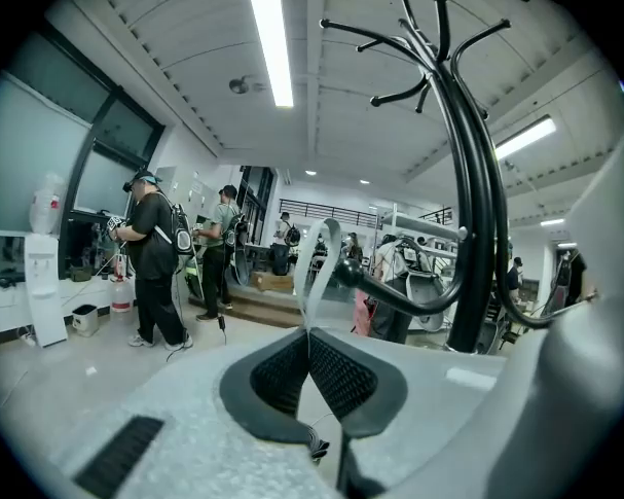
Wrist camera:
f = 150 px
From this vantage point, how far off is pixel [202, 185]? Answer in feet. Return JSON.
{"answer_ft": 6.5}
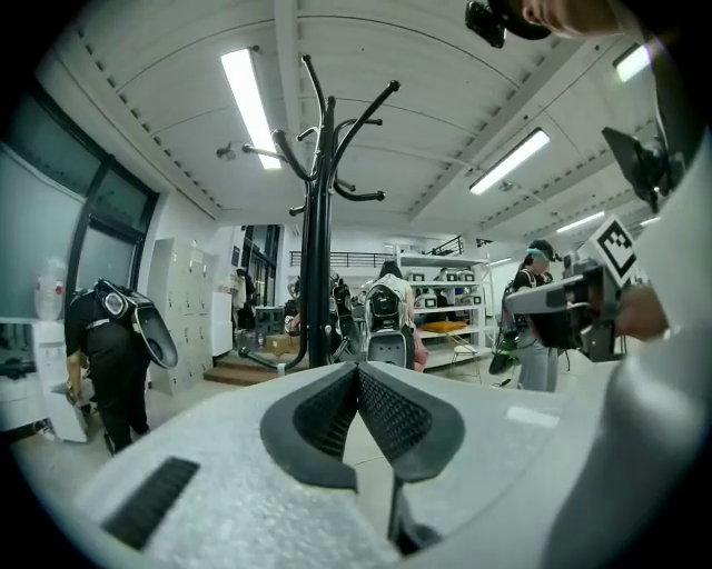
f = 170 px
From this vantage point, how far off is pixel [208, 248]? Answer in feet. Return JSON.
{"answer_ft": 8.4}
